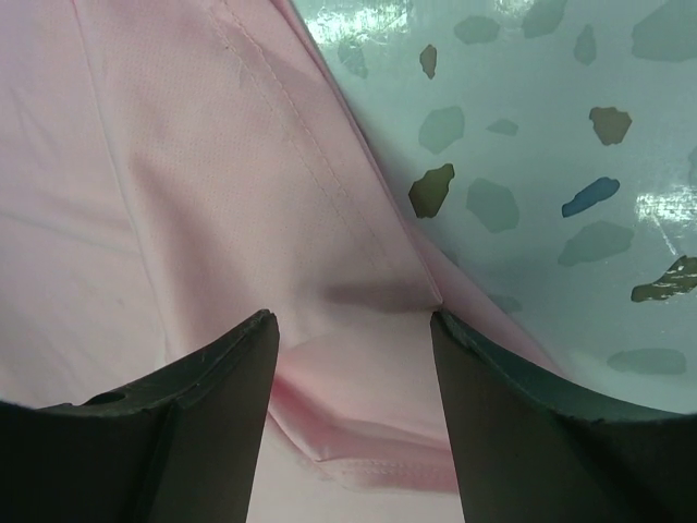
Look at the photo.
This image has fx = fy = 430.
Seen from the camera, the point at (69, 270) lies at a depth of 25.5cm.
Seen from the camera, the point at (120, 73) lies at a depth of 15.4cm.
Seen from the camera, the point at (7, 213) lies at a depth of 25.6cm.
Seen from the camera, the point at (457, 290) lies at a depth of 15.1cm.
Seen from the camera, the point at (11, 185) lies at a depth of 24.1cm.
